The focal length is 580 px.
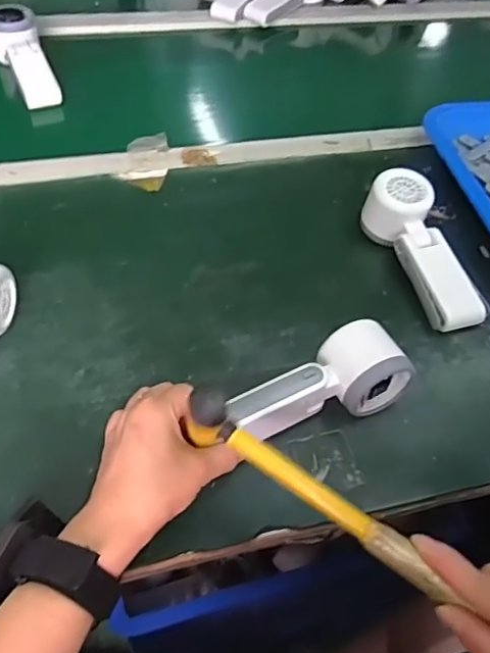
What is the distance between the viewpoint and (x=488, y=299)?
1.746ft

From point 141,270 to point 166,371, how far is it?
11.6 centimetres

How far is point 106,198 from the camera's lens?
0.596 m

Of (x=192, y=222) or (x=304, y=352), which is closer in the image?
(x=304, y=352)

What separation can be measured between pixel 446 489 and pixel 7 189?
0.501 meters

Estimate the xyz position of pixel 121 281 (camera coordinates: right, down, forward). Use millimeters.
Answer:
(-112, -41, 524)

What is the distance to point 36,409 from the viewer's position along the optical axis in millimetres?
432

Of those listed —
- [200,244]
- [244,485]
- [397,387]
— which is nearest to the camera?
[244,485]

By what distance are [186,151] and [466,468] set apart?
439 millimetres

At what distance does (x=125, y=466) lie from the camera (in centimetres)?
34.5

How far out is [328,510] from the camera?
1.103ft

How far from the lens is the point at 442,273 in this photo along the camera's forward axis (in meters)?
0.514

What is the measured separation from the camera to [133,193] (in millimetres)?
604

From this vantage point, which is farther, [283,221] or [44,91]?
[44,91]

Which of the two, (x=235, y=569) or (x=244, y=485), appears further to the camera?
(x=235, y=569)

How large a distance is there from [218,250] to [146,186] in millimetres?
125

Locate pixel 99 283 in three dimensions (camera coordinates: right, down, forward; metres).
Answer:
(-0.132, -0.039, 0.522)

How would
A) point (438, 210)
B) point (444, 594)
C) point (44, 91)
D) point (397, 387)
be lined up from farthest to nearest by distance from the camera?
1. point (44, 91)
2. point (438, 210)
3. point (397, 387)
4. point (444, 594)

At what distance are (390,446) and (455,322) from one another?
5.13 inches

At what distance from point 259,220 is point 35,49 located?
15.57 inches

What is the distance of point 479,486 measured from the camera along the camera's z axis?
42.6 centimetres

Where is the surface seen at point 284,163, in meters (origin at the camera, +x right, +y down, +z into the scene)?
(0.043, -0.179, 0.638)

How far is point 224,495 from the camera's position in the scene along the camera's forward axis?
1.315 feet
